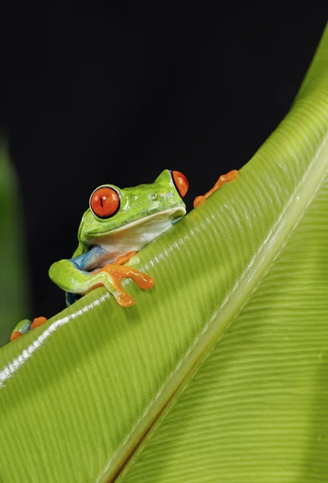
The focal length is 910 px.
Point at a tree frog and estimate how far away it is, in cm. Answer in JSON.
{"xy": [120, 237], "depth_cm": 19.1}
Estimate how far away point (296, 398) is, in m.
0.14
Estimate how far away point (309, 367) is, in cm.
14.1
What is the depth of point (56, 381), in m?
0.14
